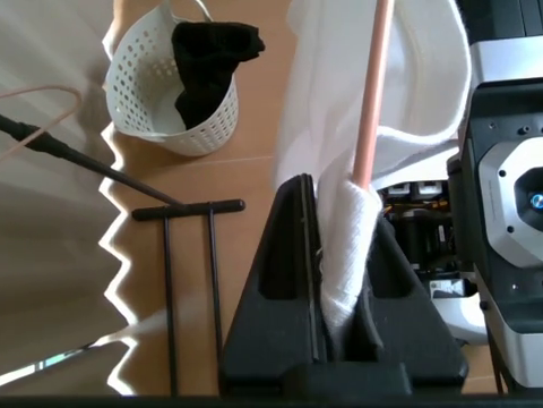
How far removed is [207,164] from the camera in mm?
1431

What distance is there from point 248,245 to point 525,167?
1057mm

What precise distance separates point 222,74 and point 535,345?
1071mm

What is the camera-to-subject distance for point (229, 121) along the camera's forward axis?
1.286 metres

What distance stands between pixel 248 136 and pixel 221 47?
1.283ft

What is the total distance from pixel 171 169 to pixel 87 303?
21.67 inches

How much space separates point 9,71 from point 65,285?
23.29 inches

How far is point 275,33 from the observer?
1490 millimetres

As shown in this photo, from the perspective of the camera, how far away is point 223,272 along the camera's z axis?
135.1cm

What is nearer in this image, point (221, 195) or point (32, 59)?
point (32, 59)

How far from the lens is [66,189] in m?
1.138

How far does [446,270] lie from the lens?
97.4 cm

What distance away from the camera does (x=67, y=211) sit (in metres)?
1.140

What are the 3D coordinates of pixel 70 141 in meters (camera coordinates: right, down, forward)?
(-0.634, -0.199, 1.198)

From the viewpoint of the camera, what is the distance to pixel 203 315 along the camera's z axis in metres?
1.333

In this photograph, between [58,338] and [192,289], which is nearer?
[58,338]

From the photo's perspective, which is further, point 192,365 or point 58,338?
point 192,365

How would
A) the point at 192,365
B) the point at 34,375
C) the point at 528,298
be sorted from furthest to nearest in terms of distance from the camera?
1. the point at 192,365
2. the point at 34,375
3. the point at 528,298

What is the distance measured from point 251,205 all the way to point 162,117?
50.0cm

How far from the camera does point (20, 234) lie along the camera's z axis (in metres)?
0.956

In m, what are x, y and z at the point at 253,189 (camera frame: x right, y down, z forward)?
(-0.063, -0.053, 1.388)

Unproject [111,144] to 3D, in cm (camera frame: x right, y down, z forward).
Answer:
(-62.3, -23.2, 147.2)

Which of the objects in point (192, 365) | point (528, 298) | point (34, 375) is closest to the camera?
point (528, 298)
